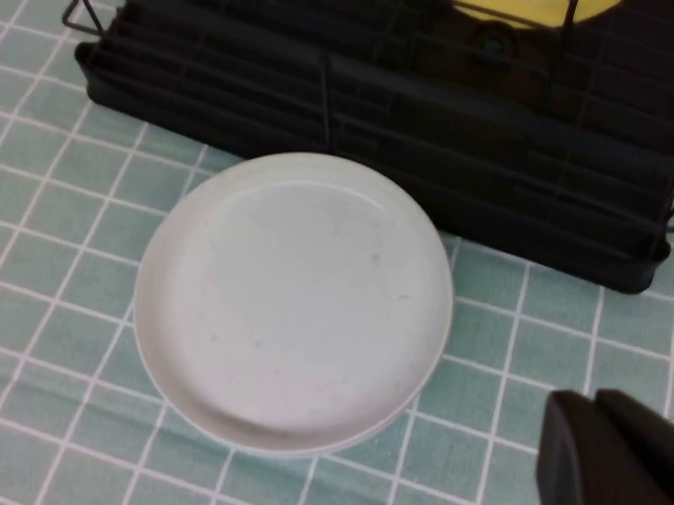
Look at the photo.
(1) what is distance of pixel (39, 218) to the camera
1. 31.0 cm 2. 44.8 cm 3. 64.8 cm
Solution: 2. 44.8 cm
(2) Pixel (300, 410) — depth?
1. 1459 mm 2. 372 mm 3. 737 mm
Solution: 2. 372 mm
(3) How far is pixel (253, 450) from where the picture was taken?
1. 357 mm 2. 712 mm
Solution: 1. 357 mm
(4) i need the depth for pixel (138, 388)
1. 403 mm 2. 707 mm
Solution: 1. 403 mm
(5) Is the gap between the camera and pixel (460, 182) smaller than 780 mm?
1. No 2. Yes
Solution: 2. Yes
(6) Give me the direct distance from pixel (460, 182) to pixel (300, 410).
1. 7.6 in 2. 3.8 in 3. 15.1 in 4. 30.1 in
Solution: 1. 7.6 in
